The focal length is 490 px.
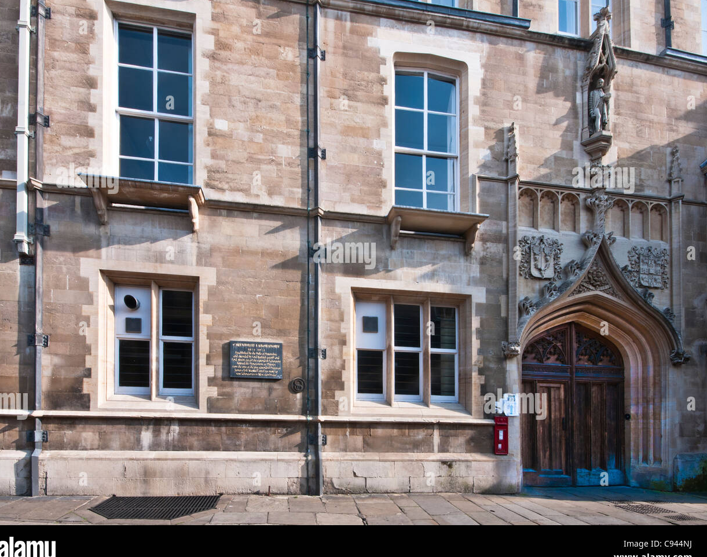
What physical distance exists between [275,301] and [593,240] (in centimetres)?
636

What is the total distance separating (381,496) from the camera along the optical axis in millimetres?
8173

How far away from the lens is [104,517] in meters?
6.47

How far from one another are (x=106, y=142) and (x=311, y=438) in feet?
20.1

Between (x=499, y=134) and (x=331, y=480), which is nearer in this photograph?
(x=331, y=480)

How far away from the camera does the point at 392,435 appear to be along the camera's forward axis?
28.4 feet

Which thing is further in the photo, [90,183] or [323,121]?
[323,121]

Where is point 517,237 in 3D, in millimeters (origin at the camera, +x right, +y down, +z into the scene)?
(3157, -787, 9502)

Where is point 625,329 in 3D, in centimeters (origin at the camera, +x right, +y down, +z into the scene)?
(564, 106, 1024)

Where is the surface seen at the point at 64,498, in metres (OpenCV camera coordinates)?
(-4.33, 3.30, 7.25)

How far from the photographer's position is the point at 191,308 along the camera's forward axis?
27.9 feet

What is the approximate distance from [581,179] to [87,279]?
373 inches

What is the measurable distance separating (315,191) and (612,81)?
6.76m

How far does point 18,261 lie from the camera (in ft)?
25.3

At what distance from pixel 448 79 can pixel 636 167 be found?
4.39 metres

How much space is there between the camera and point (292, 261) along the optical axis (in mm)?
8616

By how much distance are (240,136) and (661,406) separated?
32.1 ft

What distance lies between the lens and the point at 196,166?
845 cm

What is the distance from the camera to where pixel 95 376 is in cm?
778

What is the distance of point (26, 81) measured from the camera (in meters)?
7.86
